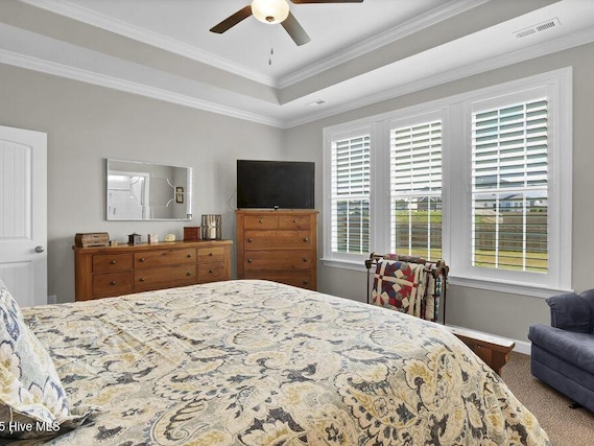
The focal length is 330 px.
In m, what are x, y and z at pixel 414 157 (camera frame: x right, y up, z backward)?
(1.35, 0.75, -3.83)

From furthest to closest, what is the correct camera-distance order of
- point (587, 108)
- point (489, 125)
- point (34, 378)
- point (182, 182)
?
point (182, 182)
point (489, 125)
point (587, 108)
point (34, 378)

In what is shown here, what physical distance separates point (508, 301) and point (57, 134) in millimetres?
4709

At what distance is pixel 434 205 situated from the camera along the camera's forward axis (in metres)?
3.68

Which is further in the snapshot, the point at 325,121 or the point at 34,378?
the point at 325,121

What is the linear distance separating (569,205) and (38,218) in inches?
187

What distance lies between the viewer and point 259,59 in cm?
376

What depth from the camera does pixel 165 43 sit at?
3380mm

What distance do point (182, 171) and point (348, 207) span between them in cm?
222

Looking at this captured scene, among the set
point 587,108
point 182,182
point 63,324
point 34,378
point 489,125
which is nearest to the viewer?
point 34,378

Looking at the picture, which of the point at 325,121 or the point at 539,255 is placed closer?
the point at 539,255

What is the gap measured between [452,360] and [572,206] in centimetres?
245

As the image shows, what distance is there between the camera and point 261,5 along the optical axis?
2.20 meters

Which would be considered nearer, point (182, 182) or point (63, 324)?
point (63, 324)

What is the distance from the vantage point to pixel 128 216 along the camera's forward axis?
3.84m

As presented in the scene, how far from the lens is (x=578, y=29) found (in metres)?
2.70

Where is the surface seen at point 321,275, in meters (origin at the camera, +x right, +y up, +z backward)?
(0.35, -0.76, -4.89)

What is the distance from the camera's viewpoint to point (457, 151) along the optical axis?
3.47 metres

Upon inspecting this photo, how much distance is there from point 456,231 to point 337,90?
6.88 ft

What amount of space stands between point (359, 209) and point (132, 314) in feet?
10.8

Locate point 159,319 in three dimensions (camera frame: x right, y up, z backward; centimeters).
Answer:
(-63, -44, -155)

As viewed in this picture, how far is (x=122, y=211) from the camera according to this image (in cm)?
380

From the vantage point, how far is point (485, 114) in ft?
10.8
